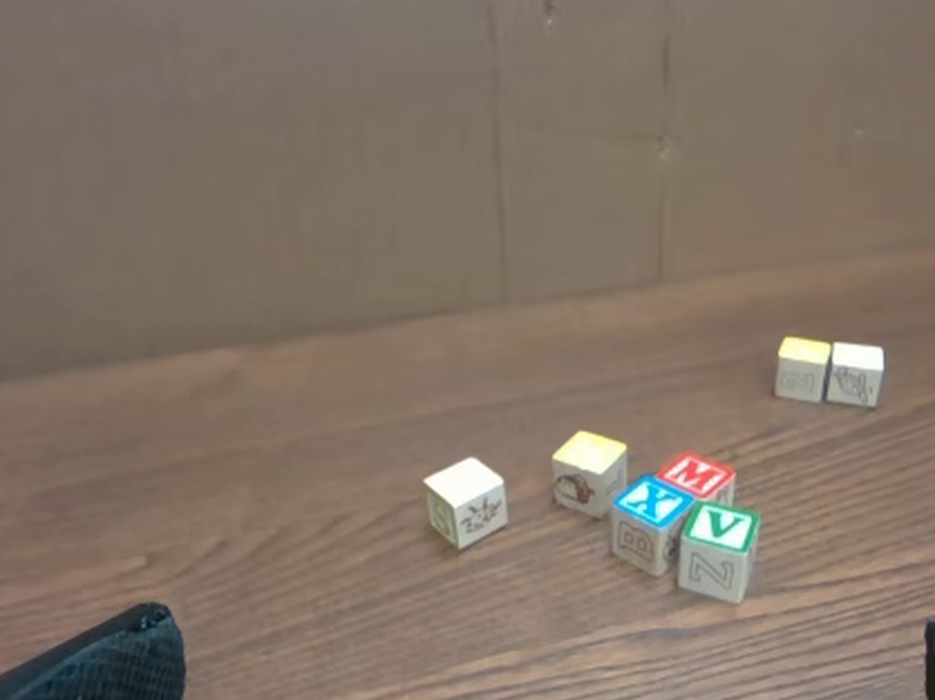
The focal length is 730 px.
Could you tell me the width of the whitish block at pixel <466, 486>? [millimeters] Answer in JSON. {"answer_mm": 42}
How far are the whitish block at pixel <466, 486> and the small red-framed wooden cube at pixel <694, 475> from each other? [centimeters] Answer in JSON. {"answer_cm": 11.4}
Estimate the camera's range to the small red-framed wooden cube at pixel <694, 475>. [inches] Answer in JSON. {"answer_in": 14.3}
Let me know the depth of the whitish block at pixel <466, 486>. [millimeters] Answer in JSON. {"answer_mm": 362}
